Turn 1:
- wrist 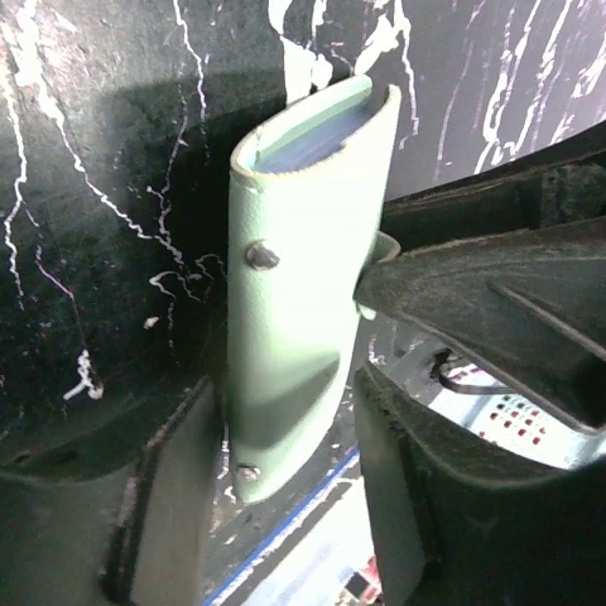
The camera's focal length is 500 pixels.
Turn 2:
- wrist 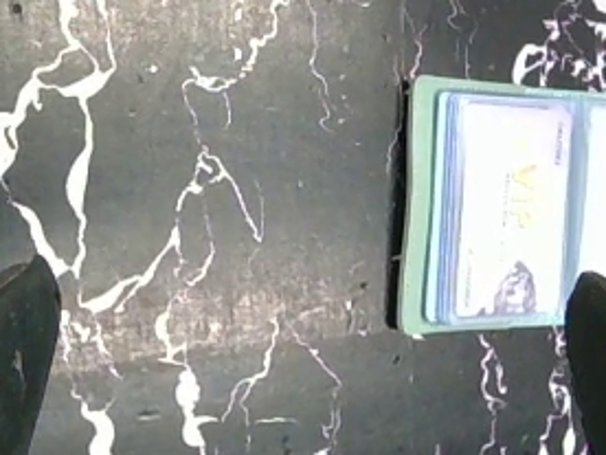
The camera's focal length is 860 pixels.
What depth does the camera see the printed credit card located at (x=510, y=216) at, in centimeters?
35.4 cm

